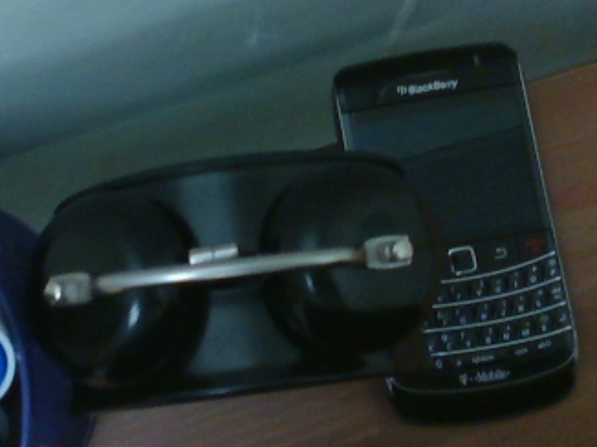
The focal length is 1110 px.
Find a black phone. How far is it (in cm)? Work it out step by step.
Pixel: (445, 112)
Opposite edges: (421, 53), (494, 414)
Apparent size = sqrt((494 - 421)**2 + (414 - 53)**2) = 368 px
Physical size ~ 10.8 cm
Distance = focal length * physical size / apparent size = 1110 * 10.8 / 368 = 32.6 cm
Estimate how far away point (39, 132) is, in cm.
34.6
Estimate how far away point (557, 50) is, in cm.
49.0
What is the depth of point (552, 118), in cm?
34.7
